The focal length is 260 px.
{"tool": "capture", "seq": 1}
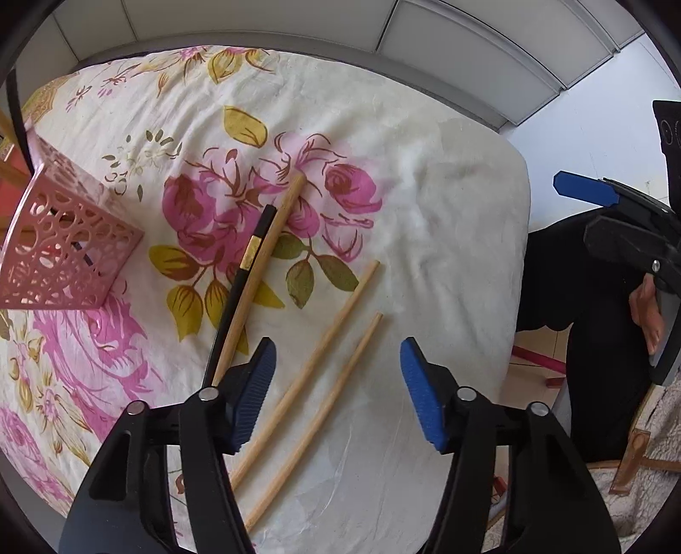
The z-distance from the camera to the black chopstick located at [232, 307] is 14.0 centimetres.
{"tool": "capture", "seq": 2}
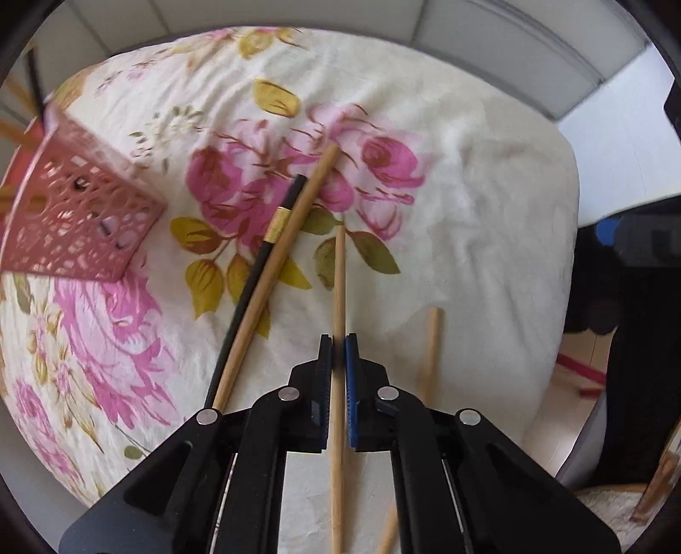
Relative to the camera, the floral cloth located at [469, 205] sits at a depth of 13.9 centimetres.
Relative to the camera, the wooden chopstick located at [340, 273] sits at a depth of 13.2 centimetres.
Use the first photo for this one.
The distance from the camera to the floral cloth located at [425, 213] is 16.8 centimetres.
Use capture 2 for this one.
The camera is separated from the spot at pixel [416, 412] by 7.1 centimetres.
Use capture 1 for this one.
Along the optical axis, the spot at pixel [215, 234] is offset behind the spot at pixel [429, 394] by 6.5 centimetres.
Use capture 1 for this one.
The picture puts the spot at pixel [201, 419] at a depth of 6.0 centimetres.
